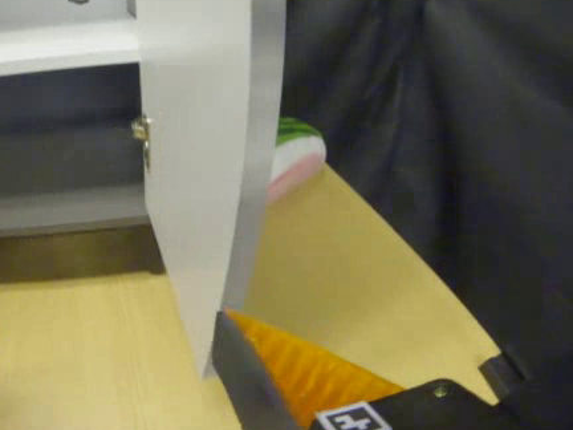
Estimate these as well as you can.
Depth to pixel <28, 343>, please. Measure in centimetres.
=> 41.5 centimetres
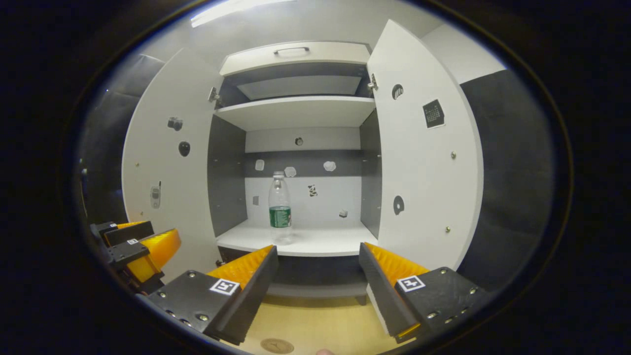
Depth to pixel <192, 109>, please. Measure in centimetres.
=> 27.1 centimetres
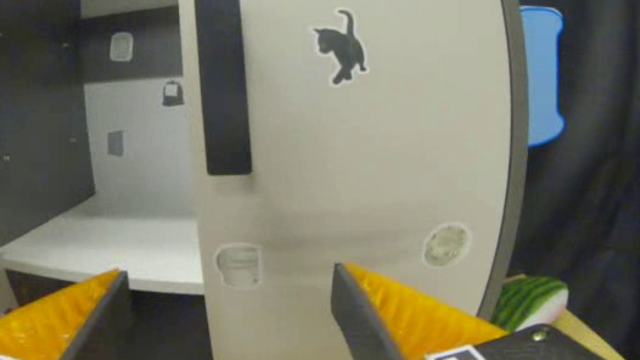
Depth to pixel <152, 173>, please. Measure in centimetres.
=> 63.2 centimetres
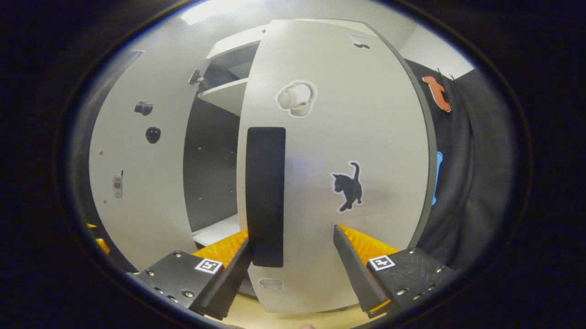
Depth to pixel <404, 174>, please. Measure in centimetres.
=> 12.7 centimetres
